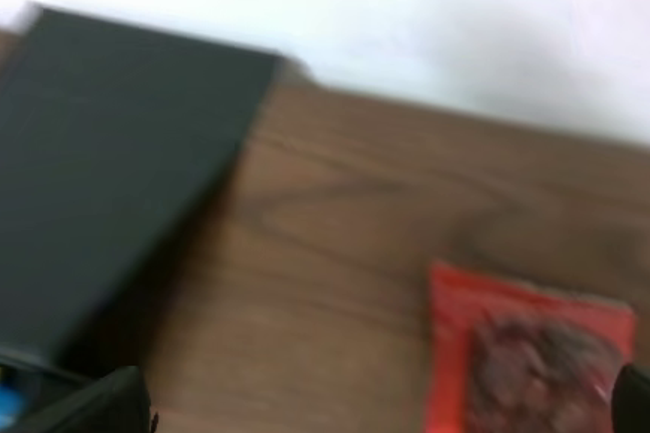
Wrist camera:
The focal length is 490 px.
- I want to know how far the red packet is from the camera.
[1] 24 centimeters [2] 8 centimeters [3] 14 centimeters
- 1
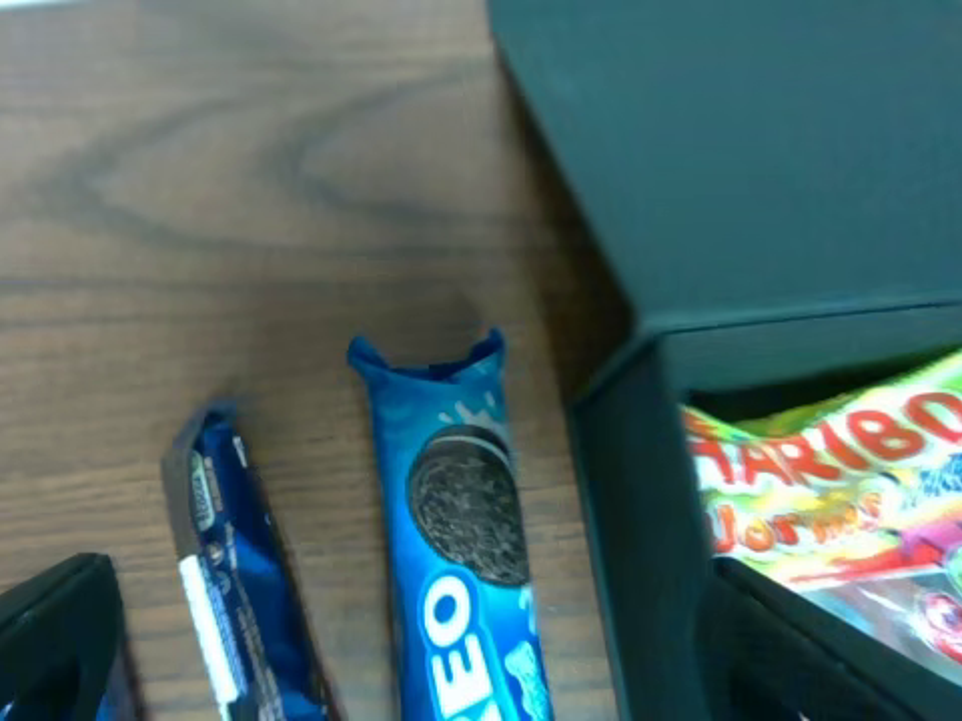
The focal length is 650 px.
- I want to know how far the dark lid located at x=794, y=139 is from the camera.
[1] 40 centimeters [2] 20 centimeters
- 2
